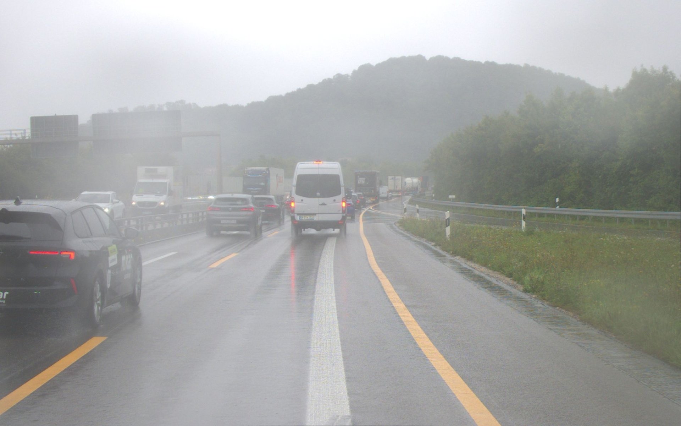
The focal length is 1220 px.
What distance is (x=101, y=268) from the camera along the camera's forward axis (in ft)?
40.7

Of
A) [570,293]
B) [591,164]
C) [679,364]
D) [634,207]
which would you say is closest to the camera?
[679,364]

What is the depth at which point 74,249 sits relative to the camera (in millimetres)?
12301

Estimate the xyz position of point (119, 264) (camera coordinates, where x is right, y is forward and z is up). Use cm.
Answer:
(-254, 1408, -64)

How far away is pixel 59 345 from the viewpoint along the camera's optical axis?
1204 centimetres

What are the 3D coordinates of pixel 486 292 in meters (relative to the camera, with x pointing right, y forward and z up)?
(2.28, 18.72, -1.28)

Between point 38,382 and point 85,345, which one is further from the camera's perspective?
point 85,345

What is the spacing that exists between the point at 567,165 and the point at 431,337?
66.7 metres

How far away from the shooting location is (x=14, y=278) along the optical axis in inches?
480

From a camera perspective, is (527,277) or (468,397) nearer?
(468,397)

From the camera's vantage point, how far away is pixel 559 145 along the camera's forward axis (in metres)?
79.4

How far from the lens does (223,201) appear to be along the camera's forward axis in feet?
138

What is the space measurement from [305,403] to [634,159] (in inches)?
2319

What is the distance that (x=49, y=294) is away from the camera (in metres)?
12.3

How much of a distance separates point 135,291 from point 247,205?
29.9m

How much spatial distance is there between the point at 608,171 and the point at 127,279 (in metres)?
59.7

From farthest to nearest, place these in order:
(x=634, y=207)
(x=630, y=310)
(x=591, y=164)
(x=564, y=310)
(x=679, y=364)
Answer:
(x=591, y=164) > (x=634, y=207) > (x=564, y=310) > (x=630, y=310) > (x=679, y=364)

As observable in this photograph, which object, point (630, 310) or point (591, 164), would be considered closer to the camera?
point (630, 310)

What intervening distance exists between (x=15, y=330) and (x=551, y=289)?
9579mm

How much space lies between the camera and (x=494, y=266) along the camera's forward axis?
85.0 feet

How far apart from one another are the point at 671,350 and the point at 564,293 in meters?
5.92

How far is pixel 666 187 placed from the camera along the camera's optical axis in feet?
203

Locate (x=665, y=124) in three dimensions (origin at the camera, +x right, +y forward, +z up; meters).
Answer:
(17.49, 64.89, 4.48)
